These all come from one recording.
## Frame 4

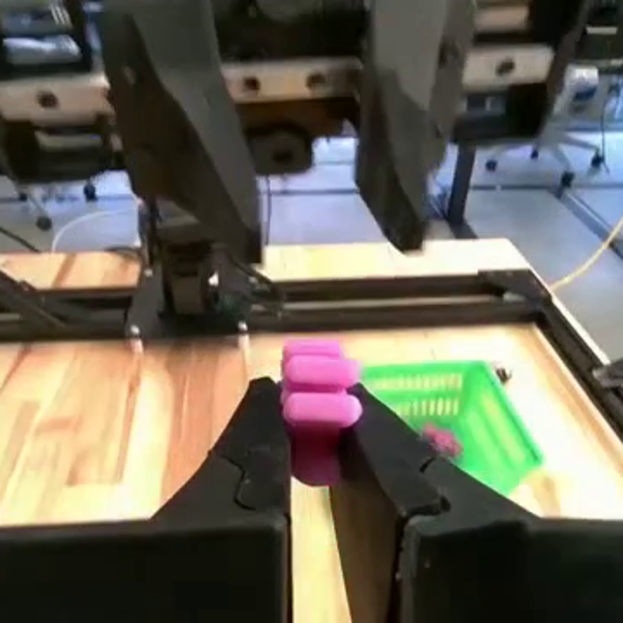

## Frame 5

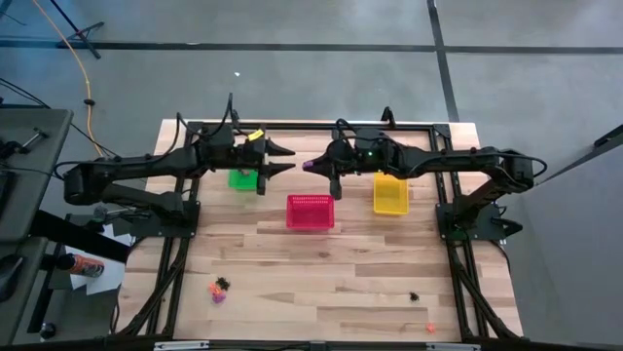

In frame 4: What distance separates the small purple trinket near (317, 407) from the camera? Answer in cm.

Roughly 9.0 centimetres.

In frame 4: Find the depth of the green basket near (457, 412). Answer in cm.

The green basket near (457, 412) sits about 47.7 centimetres away.

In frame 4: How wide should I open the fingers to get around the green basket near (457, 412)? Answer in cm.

I'd say 6.7 centimetres.

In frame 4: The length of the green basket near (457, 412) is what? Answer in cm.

Around 12.6 centimetres long.

